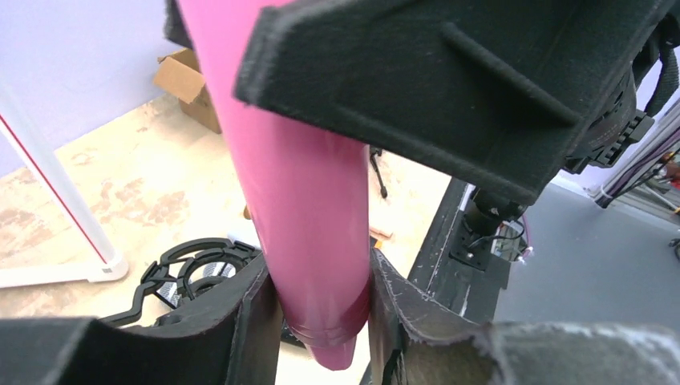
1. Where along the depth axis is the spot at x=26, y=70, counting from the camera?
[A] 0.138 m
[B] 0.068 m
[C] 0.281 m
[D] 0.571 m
D
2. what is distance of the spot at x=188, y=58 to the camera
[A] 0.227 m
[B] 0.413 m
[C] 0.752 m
C
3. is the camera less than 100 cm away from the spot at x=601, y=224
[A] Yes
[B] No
A
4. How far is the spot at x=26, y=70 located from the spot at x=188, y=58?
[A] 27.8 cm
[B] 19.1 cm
A
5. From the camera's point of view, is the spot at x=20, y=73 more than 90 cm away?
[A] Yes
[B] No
B
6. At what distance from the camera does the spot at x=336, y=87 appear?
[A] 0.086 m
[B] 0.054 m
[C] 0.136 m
B
